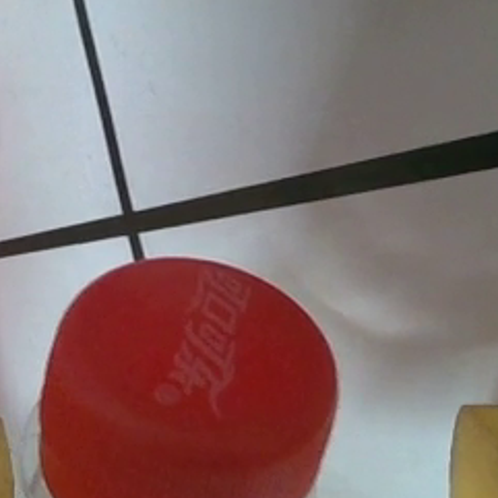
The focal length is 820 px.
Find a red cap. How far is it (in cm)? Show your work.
Pixel: (187, 403)
Opposite edges: (45, 378), (324, 455)
Span in the image = sqrt((324 - 45)**2 + (455 - 378)**2) = 289 px
True span ~ 2.8 cm
Depth = focal length * true span / span in the image = 820 * 2.8 / 289 = 7.9 cm
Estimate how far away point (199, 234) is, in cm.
13.3
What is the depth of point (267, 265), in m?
0.121
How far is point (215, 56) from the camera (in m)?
0.122
